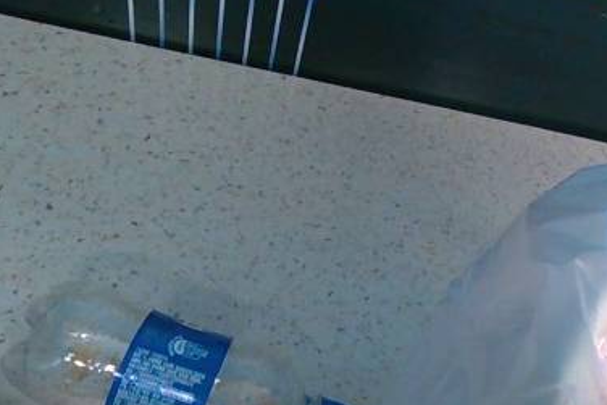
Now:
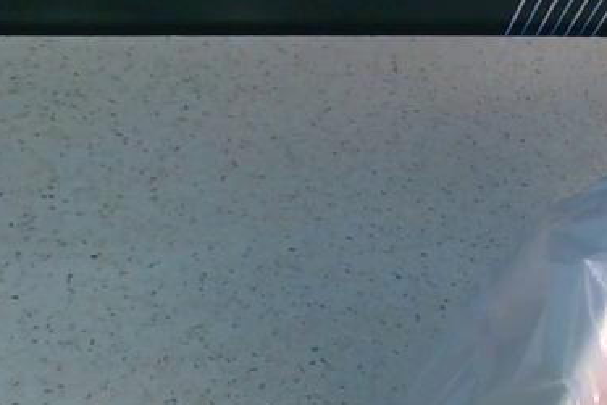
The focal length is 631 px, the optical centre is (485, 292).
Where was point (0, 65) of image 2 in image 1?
[425, 125]
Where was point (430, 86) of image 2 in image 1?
out of view
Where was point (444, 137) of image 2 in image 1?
out of view
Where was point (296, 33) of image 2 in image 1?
out of view
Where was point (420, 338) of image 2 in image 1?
out of view
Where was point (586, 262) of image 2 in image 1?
moved
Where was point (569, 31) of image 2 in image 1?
out of view
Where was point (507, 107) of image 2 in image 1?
out of view
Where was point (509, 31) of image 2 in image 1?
out of view
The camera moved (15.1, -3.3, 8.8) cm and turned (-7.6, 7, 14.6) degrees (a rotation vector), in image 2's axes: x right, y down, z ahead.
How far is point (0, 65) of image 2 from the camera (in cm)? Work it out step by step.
Match in image 1: (425, 125)
Lens distortion: too large to triangulate
Estimated depth ≈ 38.3 cm
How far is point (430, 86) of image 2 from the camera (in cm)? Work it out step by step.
Match in image 1: out of view, so can't triangulate
Estimated depth ≈ 52.0 cm
